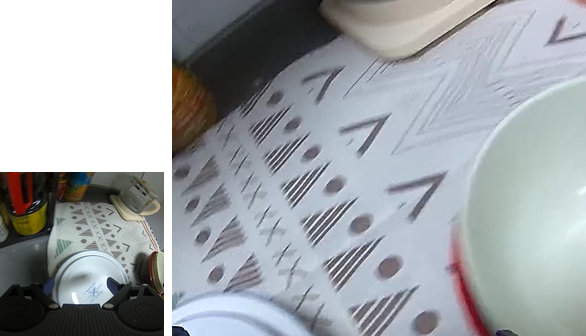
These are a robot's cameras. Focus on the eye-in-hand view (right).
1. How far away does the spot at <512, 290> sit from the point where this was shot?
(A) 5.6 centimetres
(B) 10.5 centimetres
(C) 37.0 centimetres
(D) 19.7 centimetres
D
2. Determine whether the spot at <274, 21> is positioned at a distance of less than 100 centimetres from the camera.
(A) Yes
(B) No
A
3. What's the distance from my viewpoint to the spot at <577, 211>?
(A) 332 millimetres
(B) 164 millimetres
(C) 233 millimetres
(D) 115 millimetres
C
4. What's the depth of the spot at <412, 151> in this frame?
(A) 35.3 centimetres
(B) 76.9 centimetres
A
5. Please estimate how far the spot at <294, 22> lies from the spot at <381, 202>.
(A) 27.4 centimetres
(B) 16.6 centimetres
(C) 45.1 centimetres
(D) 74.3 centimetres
A
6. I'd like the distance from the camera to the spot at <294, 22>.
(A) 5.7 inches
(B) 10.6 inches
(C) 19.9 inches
C
